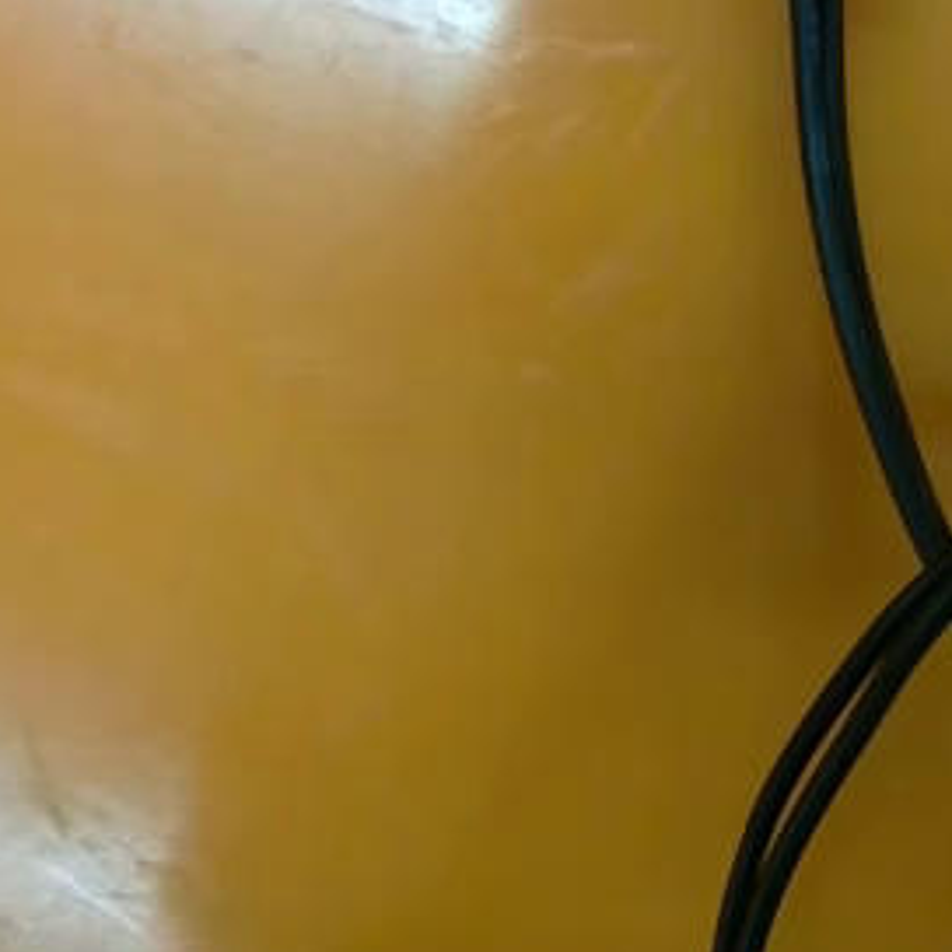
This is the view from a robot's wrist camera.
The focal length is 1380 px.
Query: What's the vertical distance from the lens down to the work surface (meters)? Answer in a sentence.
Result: The lens's height over the work surface is 0.086 metres.
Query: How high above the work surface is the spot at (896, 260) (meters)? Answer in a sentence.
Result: Relative to the work surface, the height of the spot at (896, 260) is 0.000 metres.
